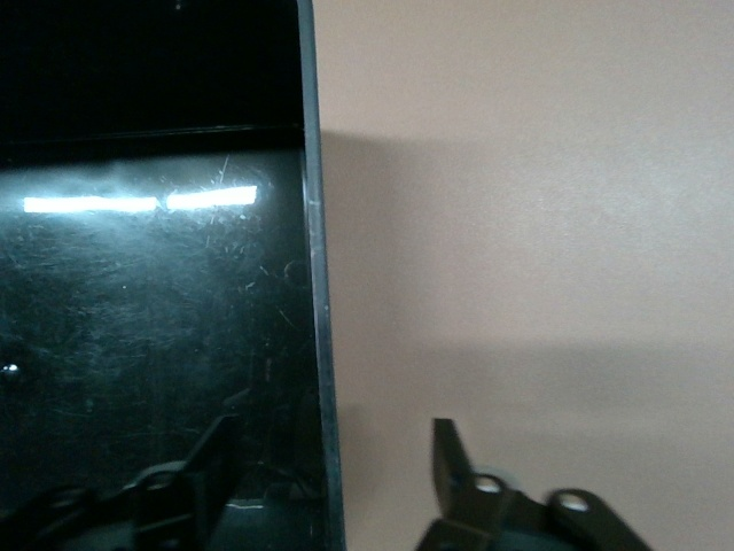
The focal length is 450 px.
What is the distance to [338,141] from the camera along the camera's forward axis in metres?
0.212

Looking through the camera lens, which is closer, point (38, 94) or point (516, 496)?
point (516, 496)

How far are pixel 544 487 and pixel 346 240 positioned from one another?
0.152 metres

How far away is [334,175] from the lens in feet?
0.696

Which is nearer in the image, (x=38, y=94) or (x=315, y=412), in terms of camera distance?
(x=38, y=94)

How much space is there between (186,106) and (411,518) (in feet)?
0.684

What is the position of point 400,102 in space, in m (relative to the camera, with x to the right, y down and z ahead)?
(0.015, -0.084, 0.213)

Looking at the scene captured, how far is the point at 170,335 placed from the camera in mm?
205

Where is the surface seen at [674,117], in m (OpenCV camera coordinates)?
(0.150, -0.078, 0.216)

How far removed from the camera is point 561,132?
0.215 meters

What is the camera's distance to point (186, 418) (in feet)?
0.670

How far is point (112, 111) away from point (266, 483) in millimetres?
175

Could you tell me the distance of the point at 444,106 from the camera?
0.214 meters

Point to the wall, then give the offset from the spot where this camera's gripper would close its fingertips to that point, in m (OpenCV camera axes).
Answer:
[315,288], offset (-0.002, -0.057, -0.056)

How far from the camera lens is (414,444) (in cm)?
21.1

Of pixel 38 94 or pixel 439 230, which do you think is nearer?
pixel 38 94

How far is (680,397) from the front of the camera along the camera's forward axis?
0.214 meters

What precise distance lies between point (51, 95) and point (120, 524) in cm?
15.0
